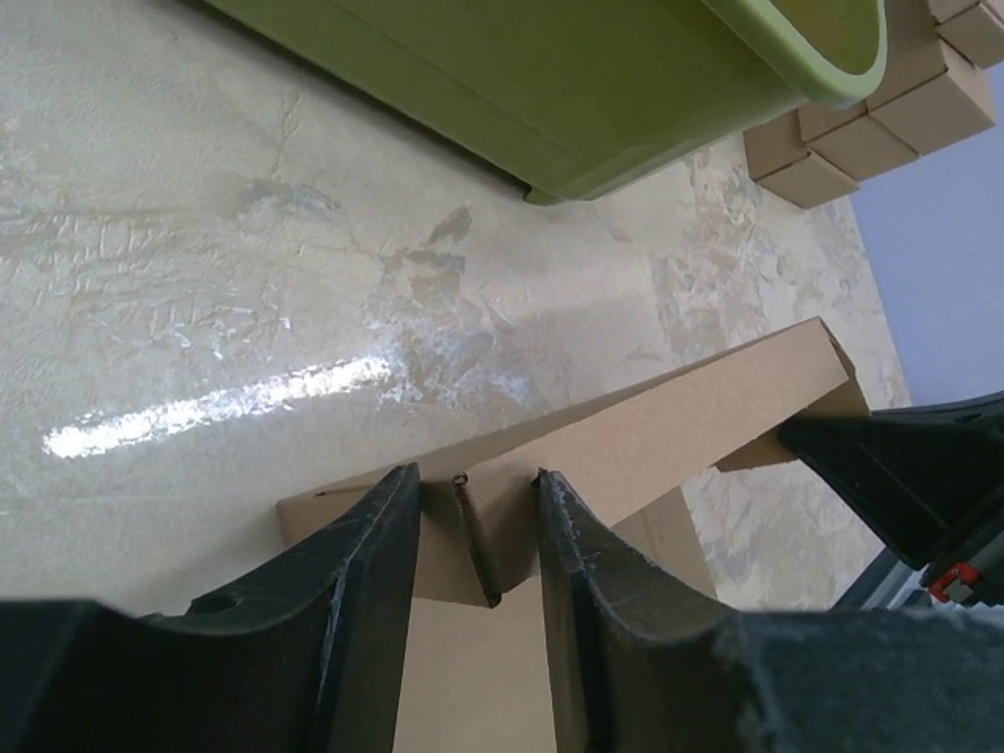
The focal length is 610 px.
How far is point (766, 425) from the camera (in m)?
0.213
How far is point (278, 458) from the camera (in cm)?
24.1
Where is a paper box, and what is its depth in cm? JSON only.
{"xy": [970, 24], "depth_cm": 39.2}
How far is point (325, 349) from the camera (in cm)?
26.1
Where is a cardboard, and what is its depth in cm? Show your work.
Position in the image: (844, 137)
Opposite edges: (830, 161), (872, 118)
Span in the image = √((872 − 830)² + (161 − 118)²) = 60 px
Physical span ≈ 4.8 cm
Depth = focal length × physical span ÷ span in the image = 610 × 4.8 ÷ 60 = 48.8 cm
